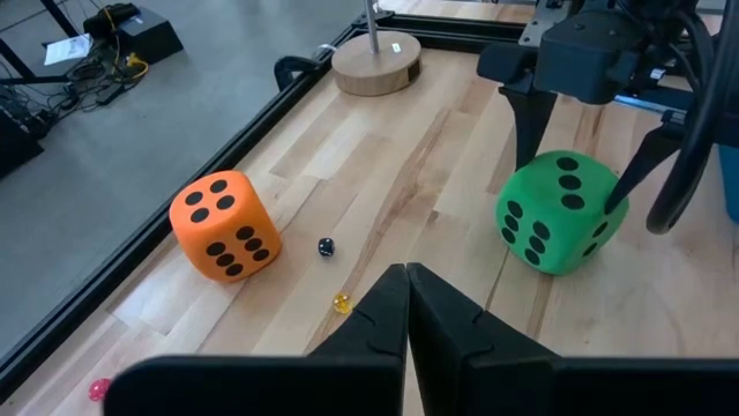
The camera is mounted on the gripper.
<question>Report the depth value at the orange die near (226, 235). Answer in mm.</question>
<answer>334 millimeters.</answer>
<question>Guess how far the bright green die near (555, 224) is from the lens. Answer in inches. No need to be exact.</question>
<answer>11 inches.</answer>
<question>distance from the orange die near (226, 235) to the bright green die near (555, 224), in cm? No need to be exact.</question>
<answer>28 centimeters.</answer>
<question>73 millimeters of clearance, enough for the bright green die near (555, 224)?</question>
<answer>No.</answer>
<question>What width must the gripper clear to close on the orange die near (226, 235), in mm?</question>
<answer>79 millimeters.</answer>
